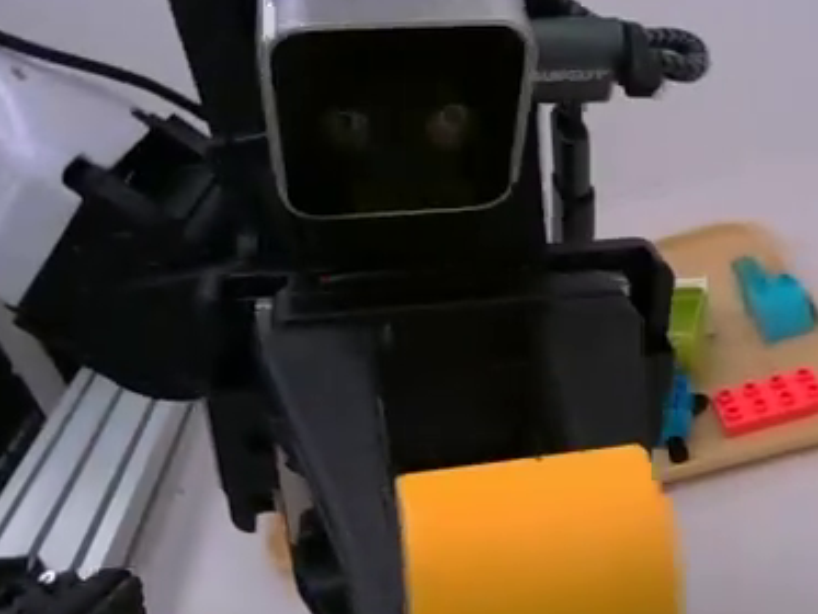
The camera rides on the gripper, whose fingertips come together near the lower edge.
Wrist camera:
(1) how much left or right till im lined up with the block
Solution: 0.7cm to the right
